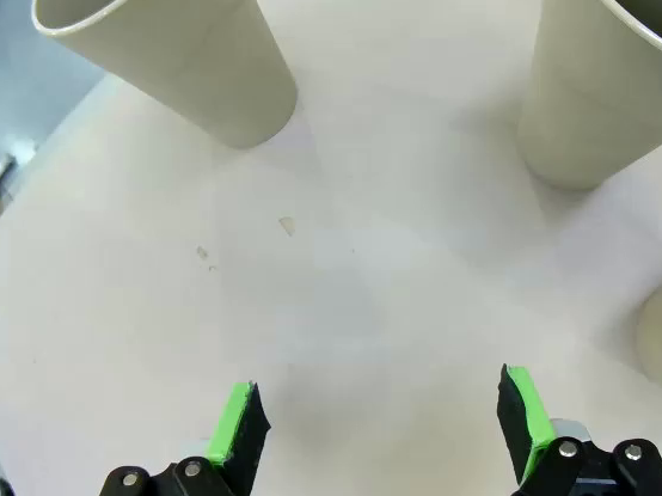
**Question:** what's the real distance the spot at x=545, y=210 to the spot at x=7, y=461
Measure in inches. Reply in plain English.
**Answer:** As the crow flies, the spot at x=545, y=210 to the spot at x=7, y=461 is 19.2 in.

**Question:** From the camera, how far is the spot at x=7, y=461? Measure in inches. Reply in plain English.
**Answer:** The photo places the spot at x=7, y=461 at a depth of 11.3 in.

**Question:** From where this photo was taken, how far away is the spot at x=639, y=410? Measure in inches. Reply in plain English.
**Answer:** The spot at x=639, y=410 lies at roughly 7.7 in from the camera.

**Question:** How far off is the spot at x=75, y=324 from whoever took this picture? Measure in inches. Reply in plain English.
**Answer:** The spot at x=75, y=324 sits 11.3 in from the camera.

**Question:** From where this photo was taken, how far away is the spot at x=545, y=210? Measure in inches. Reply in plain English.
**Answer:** The camera's distance to the spot at x=545, y=210 comes out to 9.0 in.

